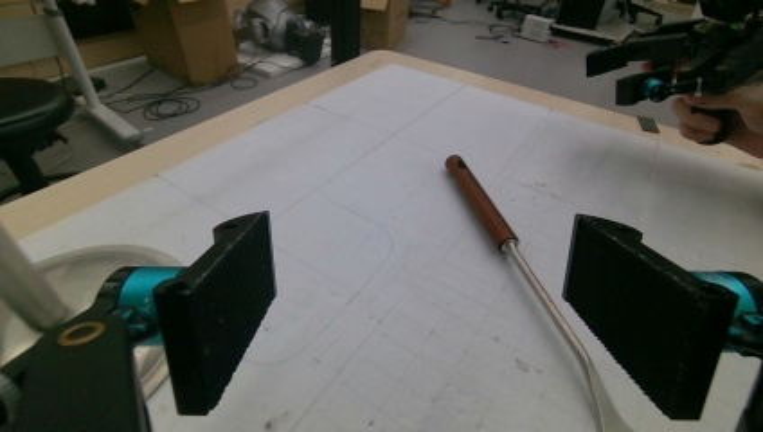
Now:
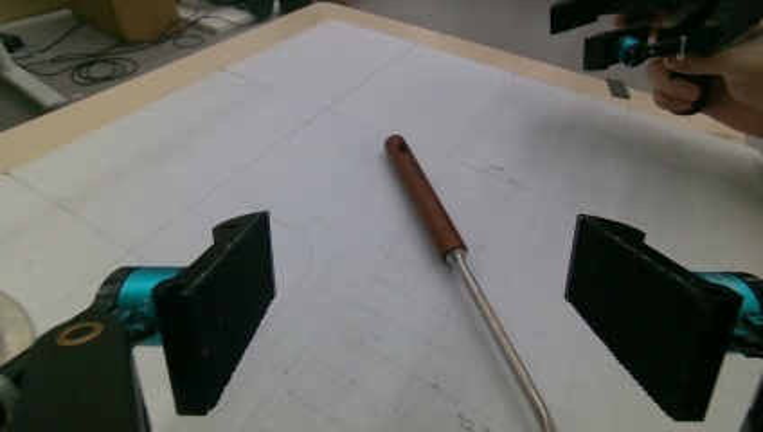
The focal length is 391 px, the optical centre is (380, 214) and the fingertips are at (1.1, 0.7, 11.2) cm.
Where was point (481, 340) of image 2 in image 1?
[532, 309]
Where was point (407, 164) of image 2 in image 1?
[465, 177]
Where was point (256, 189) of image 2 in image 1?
[343, 193]
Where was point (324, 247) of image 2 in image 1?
[402, 237]
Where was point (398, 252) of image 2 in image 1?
[461, 243]
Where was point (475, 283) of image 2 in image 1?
[527, 265]
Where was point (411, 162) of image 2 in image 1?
[468, 176]
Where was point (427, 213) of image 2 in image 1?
[484, 213]
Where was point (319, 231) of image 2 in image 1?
[396, 225]
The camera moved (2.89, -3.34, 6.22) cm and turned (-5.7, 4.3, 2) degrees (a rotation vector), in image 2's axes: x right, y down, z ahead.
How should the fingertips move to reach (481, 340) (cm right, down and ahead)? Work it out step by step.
Match in image 1: (532, 309)
Lens distortion: small
Corrected for the turn = (532, 309) rotated by (5.7, -4.3, -2) degrees = (499, 262)
Disparity in y = 262 - 340 = -78 px
Pixels from centre = 262 - 214 = 48 px
Depth = (focal length × move down - pixels from centre × move ahead) / disparity = (391 × (-3.34) - 48 × 6.22) / (-78) = (-1305.94 - 298.56) / (-78) = -1604.5 / (-78) = 20.6 cm
Right of the camera = (x - centre x) × depth / focal length = (481 - 380) × 20.6 / 391 = 5.3 cm
Down from the camera = (y - centre y) × depth / focal length = (340 - 214) × 20.6 / 391 = 6.6 cm
Offset = (right, down, depth) - fingertips = (5.3, 6.6, 20.6) - (1.1, 0.7, 11.2) = (4.2, 5.9, 9.4) cm
Is that point where the fingertips would close? no
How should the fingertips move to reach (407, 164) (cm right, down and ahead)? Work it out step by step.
Match in image 1: (465, 177)
Lens distortion: small
Corrected for the turn = (465, 177) rotated by (5.7, -4.3, -2) degrees = (434, 136)
Disparity in y = 136 - 164 = -28 px
Pixels from centre = 136 - 214 = -78 px
Depth = (focal length × move down - pixels from centre × move ahead) / disparity = (391 × (-3.34) - (-78) × 6.22) / (-28) = (-1305.94 - (-485.16)) / (-28) = -820.78 / (-28) = 29.3 cm
Right of the camera = (x - centre x) × depth / focal length = (407 - 380) × 29.3 / 391 = 2.0 cm
Down from the camera = (y - centre y) × depth / focal length = (164 - 214) × 29.3 / 391 = -3.7 cm
Offset = (right, down, depth) - fingertips = (2.0, -3.7, 29.3) - (1.1, 0.7, 11.2) = (0.9, -4.4, 18.1) cm
Is that point where the fingertips would close? no
